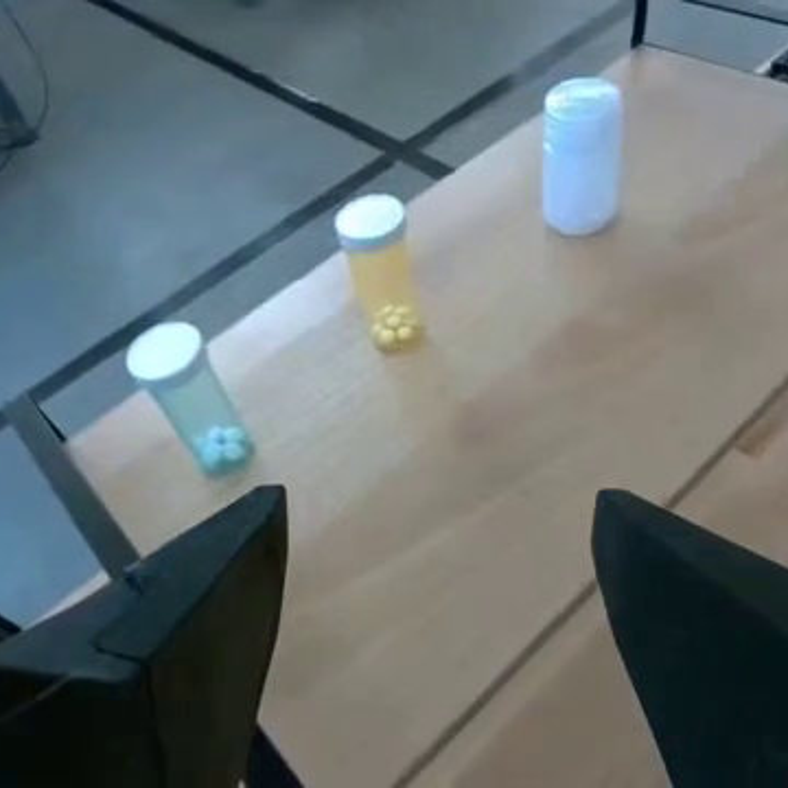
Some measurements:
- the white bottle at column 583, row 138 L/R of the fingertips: Right
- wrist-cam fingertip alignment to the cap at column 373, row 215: Left: 17mm; up: 30mm
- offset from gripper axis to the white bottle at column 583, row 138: Right: 70mm; up: 57mm
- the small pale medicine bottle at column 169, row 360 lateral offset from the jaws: Left: 83mm
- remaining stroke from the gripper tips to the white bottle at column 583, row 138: 218mm
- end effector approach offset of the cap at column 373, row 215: 173mm
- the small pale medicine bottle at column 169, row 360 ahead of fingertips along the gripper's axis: 128mm
